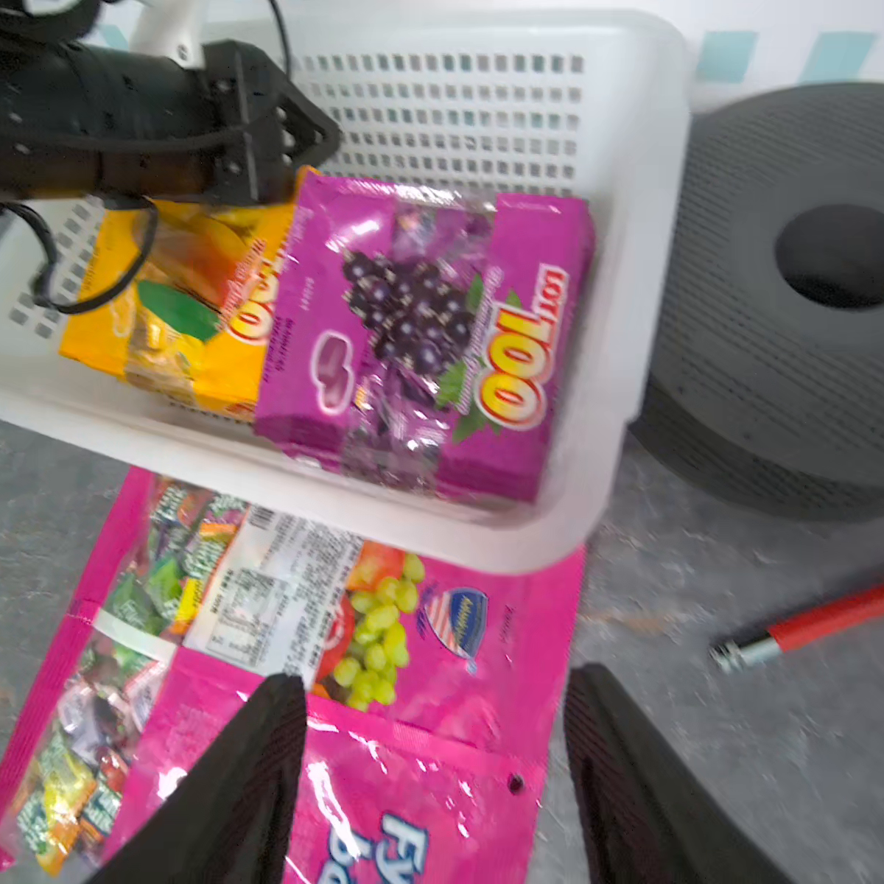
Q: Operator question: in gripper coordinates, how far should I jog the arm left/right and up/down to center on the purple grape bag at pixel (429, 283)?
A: 0.5cm left / 3.8cm up
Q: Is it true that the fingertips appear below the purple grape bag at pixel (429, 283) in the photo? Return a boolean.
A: True
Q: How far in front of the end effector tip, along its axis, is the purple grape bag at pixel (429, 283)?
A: 18.7cm
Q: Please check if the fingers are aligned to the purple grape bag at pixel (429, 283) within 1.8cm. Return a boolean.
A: False
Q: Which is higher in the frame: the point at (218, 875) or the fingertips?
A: The fingertips
